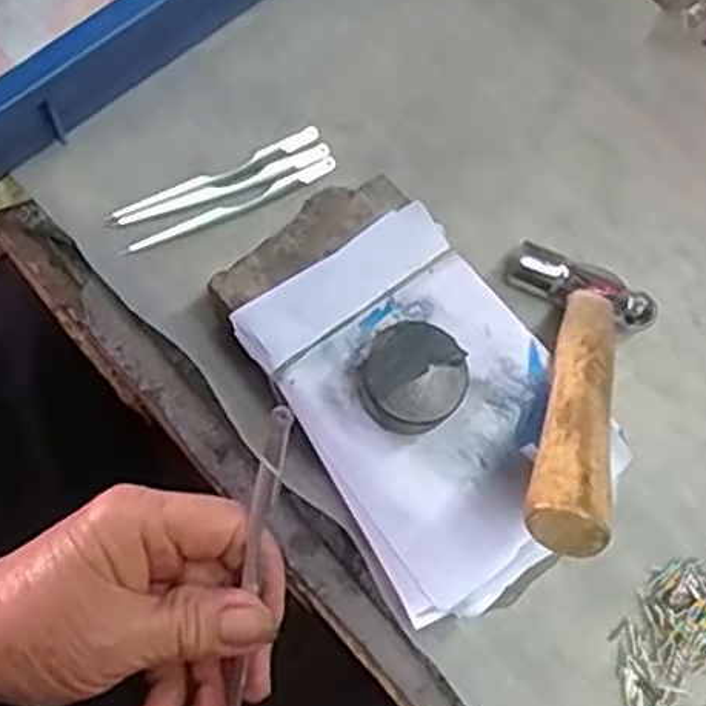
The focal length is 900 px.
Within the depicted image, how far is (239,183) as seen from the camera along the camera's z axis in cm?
40.9

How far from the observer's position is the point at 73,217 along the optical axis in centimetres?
39.0

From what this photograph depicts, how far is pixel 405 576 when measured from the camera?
0.342m

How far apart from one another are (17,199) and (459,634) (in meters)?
0.261

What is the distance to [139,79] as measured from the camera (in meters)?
0.408

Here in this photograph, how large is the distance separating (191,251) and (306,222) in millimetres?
63

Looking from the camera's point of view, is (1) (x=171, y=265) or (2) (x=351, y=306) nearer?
(2) (x=351, y=306)

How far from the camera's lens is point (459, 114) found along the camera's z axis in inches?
16.79

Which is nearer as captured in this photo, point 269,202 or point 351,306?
point 351,306

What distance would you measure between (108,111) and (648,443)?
0.923ft

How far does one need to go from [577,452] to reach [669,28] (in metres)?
0.251

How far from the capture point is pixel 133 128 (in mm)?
410

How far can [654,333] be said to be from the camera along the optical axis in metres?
0.412

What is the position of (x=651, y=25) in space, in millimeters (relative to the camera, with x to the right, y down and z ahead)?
(147, -163, 448)

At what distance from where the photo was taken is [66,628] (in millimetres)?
278

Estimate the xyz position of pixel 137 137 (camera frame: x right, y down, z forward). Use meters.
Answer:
(-0.101, -0.101, 0.408)

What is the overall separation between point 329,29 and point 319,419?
0.199 m

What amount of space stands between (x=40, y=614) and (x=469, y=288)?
0.198 metres

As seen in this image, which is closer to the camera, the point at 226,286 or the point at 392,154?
the point at 226,286

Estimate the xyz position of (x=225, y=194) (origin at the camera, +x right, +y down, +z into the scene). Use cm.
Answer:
(-5.9, -7.3, 40.7)

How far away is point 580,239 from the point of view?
42.1 cm
